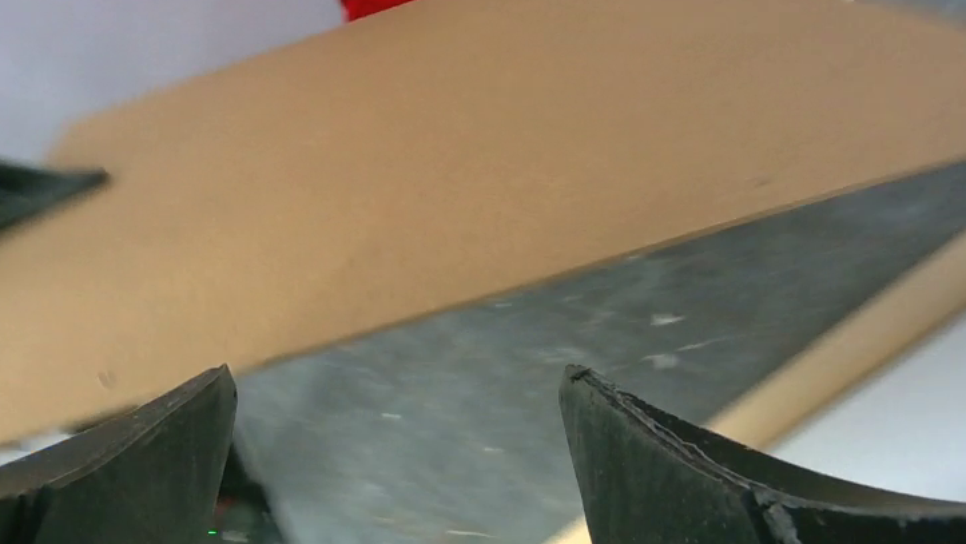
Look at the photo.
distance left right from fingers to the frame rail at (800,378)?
right 197 millimetres
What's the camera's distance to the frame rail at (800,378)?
~280 millimetres
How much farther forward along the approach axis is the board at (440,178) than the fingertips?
~90 millimetres
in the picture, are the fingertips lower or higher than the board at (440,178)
lower
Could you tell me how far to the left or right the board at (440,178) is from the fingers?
right 16 millimetres
